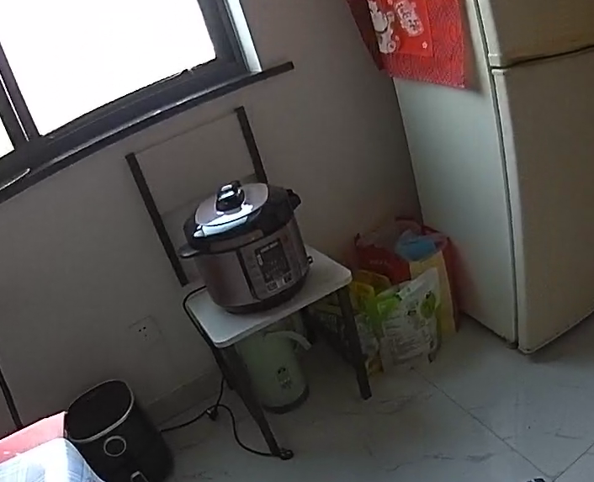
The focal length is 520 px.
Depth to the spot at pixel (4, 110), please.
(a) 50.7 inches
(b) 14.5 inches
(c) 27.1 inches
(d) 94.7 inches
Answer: (a) 50.7 inches
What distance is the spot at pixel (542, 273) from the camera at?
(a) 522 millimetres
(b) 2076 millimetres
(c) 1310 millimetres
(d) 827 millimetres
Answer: (c) 1310 millimetres
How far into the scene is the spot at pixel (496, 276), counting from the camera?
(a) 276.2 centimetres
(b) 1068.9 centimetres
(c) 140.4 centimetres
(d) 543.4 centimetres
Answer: (c) 140.4 centimetres
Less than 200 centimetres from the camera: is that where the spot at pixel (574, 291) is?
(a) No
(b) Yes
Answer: (b) Yes
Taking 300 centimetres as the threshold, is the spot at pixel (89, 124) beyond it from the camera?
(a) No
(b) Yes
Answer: (a) No
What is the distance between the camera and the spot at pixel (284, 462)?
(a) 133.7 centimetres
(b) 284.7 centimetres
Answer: (a) 133.7 centimetres
